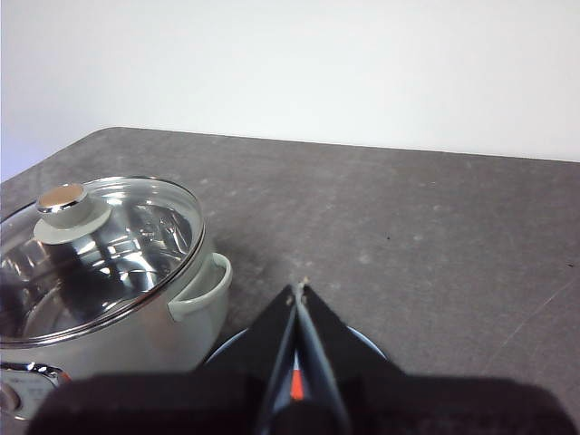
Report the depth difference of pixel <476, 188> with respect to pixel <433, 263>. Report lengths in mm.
126
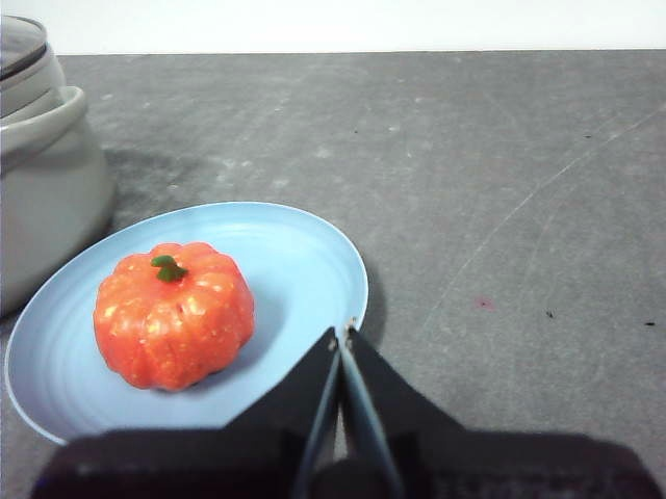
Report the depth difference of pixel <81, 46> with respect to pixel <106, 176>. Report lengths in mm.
456
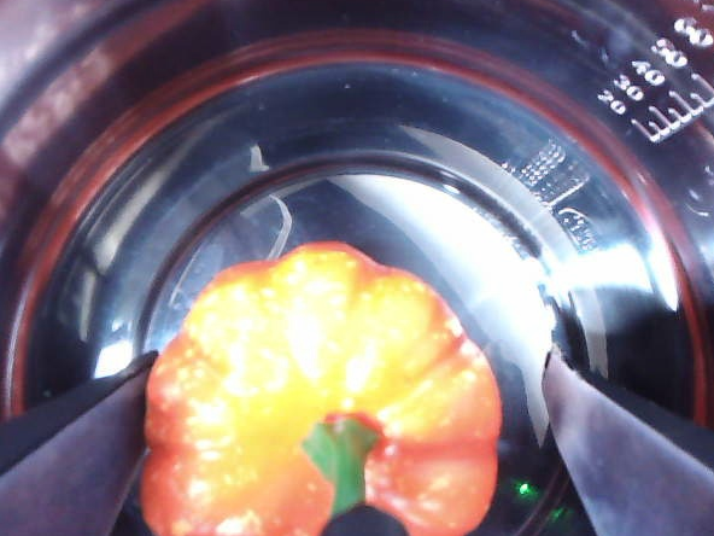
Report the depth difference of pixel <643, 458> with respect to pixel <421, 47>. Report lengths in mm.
-40
